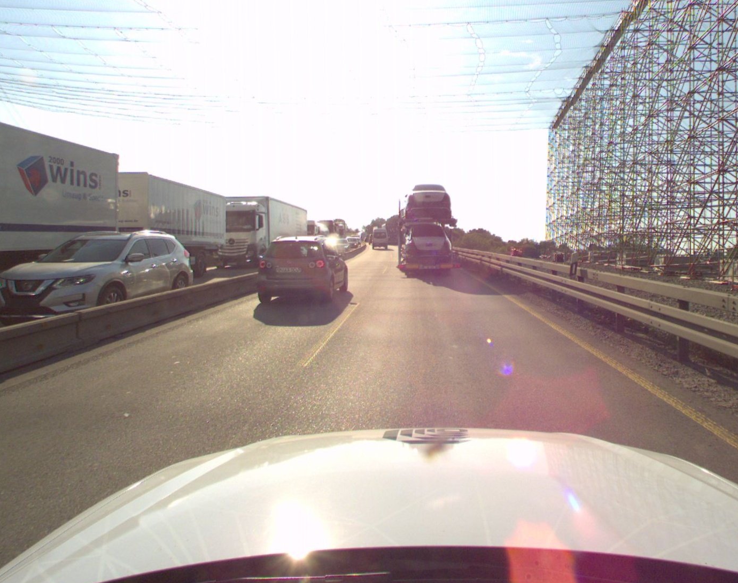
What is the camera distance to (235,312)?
1107 cm

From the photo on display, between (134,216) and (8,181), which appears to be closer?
(8,181)

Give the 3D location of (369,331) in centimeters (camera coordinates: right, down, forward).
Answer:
(6, 61, 861)

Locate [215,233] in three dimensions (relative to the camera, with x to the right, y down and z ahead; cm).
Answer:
(-661, -260, 2354)

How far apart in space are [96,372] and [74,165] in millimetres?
9204

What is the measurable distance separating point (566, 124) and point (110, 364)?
5290 cm

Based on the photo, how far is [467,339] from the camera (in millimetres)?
7699

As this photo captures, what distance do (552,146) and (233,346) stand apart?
5857 centimetres

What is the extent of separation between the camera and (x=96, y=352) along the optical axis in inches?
301

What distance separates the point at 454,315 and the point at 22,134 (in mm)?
10134

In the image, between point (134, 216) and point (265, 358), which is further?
point (134, 216)

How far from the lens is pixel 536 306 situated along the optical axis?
1106cm

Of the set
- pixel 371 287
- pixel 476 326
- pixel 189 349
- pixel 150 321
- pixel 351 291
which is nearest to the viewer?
pixel 189 349

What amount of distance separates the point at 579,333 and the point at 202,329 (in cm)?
608

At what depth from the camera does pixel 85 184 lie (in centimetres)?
1408

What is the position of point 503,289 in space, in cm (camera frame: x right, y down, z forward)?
(393, -5, 1463)

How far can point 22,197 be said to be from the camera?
39.2ft

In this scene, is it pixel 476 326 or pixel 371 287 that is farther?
pixel 371 287

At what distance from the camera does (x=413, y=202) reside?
1989 cm

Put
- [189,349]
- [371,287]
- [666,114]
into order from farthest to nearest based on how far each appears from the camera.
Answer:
[666,114], [371,287], [189,349]

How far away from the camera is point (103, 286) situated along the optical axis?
9.49 meters

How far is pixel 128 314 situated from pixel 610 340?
25.2ft

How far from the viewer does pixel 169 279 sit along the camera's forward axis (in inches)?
466
